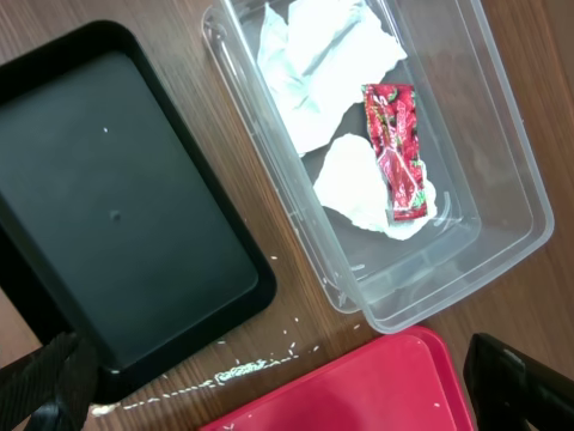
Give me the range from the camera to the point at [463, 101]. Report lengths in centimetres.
Roughly 36.3 centimeters
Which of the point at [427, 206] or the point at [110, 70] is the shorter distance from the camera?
The point at [110, 70]
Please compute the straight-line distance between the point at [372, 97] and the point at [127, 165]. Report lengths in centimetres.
Roughly 23.9 centimeters
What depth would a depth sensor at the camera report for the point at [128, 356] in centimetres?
Roughly 35.3 centimeters
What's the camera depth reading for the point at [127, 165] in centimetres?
Roughly 34.3 centimeters
